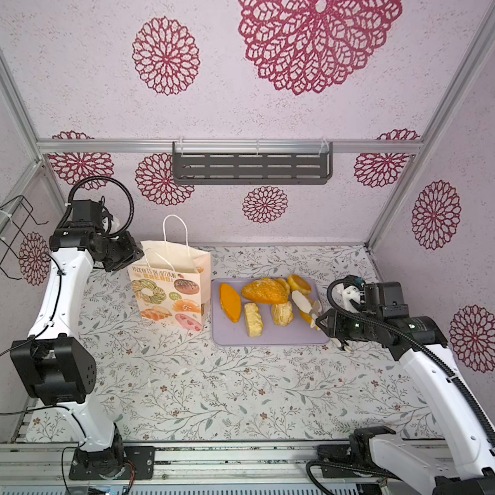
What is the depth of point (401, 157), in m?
1.003
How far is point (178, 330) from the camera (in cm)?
99.6
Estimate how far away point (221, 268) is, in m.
1.165
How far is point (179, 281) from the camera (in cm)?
83.8
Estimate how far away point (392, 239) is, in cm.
116.5
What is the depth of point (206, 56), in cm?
78.1
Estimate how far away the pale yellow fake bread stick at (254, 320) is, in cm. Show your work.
Edge pixels: (252, 302), (256, 337)
Real size ≈ 11.2 cm
Size in pixels = √((256 − 252)² + (337 − 302)²) = 35 px
Focal length ≈ 310 px
Depth = focal length × real size ÷ size in pixels = 310 × 11.2 ÷ 35 = 99.2 cm
